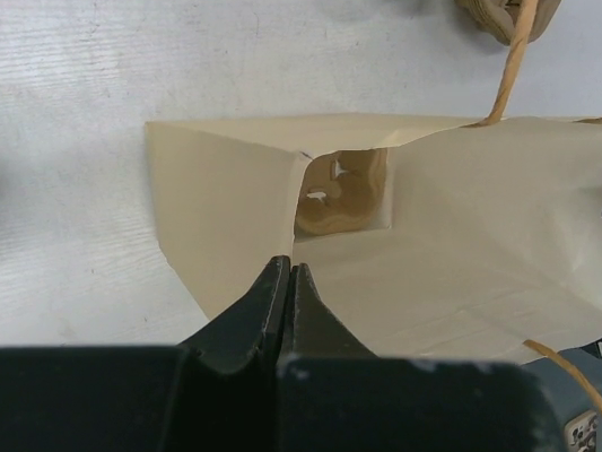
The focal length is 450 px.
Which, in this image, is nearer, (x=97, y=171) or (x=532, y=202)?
(x=532, y=202)

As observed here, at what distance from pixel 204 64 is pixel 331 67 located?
124 millimetres

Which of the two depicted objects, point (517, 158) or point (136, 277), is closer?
point (517, 158)

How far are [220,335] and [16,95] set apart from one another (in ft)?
1.118

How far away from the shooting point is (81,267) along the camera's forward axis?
0.381 meters

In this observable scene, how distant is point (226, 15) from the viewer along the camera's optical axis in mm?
381

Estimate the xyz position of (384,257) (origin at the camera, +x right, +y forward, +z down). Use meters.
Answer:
(0.070, 0.371, 0.026)

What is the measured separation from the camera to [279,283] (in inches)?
4.66

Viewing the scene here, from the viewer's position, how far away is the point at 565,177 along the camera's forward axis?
0.259 meters

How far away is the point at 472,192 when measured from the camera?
0.316 meters

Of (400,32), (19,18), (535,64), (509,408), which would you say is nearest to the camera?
(509,408)

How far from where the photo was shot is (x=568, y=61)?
0.563 metres

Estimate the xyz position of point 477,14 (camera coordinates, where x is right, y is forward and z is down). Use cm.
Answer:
(17.5, 43.3, -21.1)

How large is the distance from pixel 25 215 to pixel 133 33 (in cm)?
17.0

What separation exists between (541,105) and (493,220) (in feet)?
1.122

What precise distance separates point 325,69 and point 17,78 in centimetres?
26.1

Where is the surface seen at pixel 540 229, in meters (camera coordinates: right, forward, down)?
(0.152, 0.278, 0.002)

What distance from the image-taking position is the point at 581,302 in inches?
10.61

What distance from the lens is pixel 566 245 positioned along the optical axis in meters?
0.269

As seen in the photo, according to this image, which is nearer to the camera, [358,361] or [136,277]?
[358,361]

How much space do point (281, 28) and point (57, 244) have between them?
0.272 metres

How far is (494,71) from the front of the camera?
1.692 feet

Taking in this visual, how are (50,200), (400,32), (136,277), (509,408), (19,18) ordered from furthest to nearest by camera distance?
(400,32), (136,277), (50,200), (19,18), (509,408)
